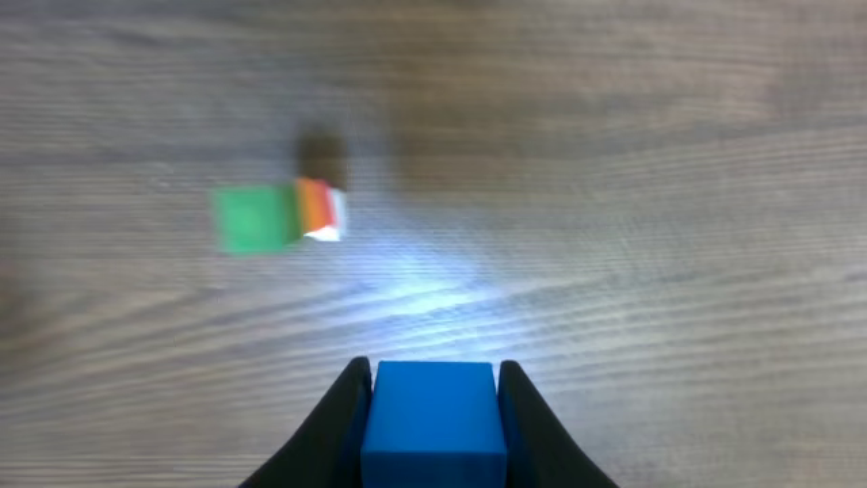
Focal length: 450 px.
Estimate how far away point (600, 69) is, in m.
0.257
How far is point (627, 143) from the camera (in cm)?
26.3
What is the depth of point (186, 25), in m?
0.260
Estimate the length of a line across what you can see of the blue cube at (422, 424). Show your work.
Actual span ≈ 2.2 cm
Edge pixels: (367, 424), (500, 424)
Apparent span = 500 − 367 = 133 px
